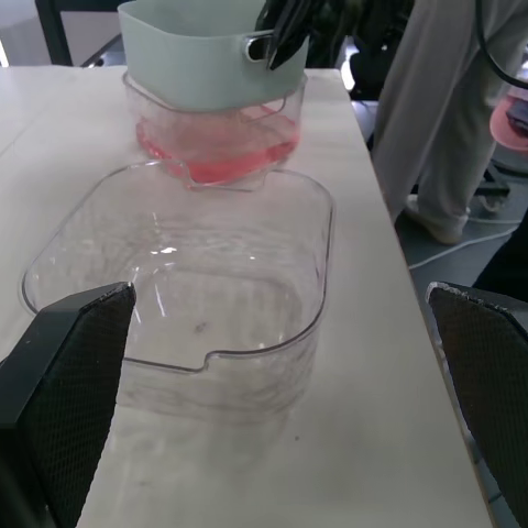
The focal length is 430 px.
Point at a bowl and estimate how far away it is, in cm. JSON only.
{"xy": [228, 145], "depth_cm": 38.2}
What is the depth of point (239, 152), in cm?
39.3
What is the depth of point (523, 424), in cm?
6.9
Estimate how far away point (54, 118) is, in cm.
53.3
